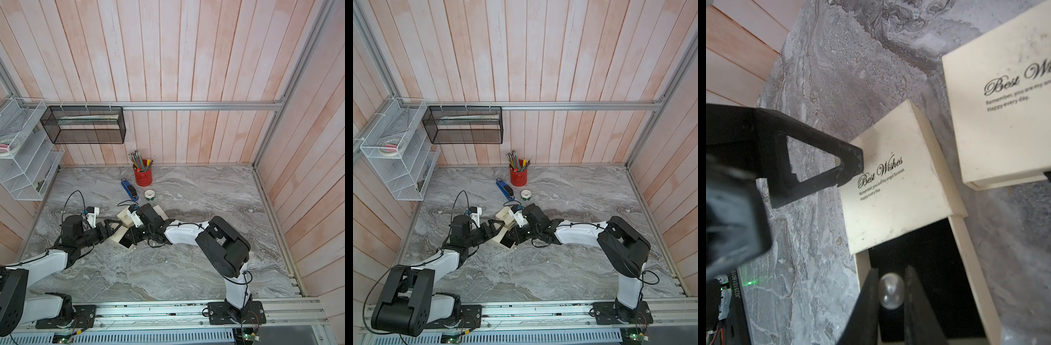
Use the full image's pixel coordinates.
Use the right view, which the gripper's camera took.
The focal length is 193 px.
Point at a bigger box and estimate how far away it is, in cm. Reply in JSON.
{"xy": [1046, 89], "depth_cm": 9.0}
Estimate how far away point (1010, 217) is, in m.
0.118
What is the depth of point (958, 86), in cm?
11.5
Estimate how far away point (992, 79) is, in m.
0.105
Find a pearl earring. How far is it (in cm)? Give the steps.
Position in the image: (890, 291)
Endpoints: (878, 291), (904, 291)
Span in pixels = 904 − 878 = 26 px
Physical span ≈ 1.1 cm
Distance from the camera = focal length × physical span / span in pixels = 193 × 1.1 / 26 = 8.2 cm
